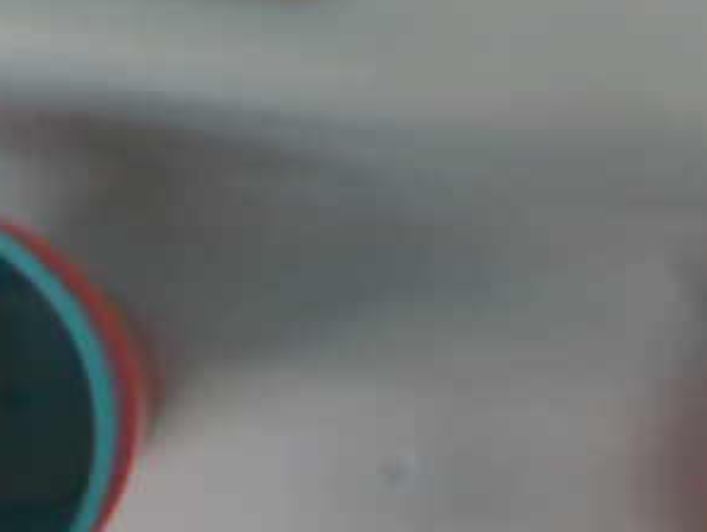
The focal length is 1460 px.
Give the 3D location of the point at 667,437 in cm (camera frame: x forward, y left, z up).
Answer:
(20.3, -4.4, -2.4)

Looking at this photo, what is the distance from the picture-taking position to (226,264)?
20.2cm

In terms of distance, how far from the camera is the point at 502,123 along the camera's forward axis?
0.468 feet

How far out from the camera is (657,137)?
14.3cm

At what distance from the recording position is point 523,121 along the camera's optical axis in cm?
14.2

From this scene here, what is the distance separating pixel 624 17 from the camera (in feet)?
0.45

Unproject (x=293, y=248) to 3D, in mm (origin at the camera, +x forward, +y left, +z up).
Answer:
(202, 8, 2)

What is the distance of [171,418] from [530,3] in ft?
0.29

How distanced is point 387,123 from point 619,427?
77mm

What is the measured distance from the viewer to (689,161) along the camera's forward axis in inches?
6.12

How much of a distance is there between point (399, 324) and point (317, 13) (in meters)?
0.07

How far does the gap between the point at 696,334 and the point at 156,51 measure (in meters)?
0.10

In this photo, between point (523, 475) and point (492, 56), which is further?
point (523, 475)

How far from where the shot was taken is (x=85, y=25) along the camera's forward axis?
13.5 cm

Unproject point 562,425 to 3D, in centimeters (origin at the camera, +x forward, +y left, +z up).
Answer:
(20.3, -2.9, -2.2)

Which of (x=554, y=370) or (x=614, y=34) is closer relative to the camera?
(x=614, y=34)

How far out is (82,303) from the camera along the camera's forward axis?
14.2 cm

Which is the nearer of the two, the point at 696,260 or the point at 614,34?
the point at 614,34

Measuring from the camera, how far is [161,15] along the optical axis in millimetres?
135

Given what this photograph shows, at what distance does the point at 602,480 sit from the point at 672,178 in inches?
2.11
